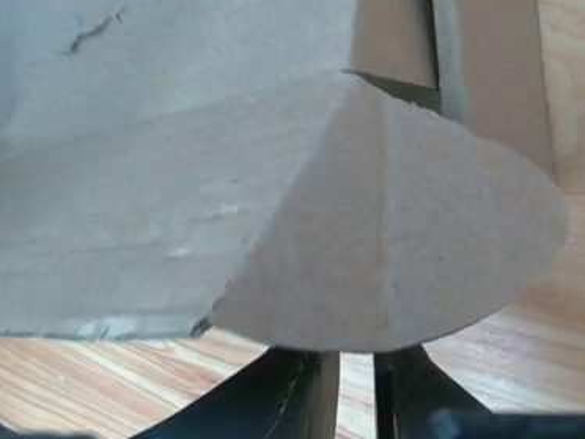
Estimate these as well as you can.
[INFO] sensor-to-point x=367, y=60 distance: 4 inches
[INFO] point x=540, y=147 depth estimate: 6 inches
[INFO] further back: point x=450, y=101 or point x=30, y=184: point x=30, y=184
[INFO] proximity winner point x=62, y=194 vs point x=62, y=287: point x=62, y=287
